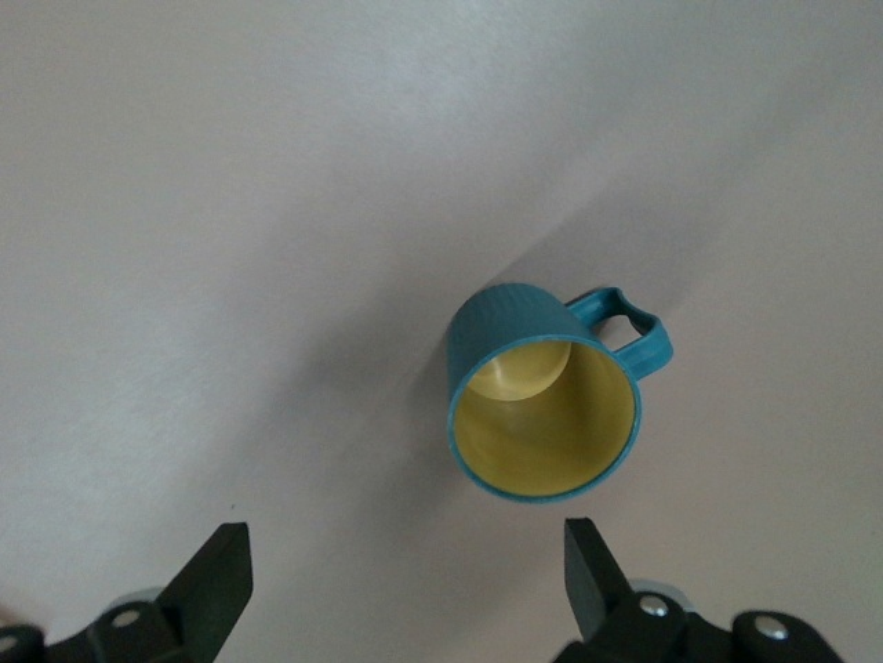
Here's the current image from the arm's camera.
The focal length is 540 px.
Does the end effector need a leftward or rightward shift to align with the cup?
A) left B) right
B
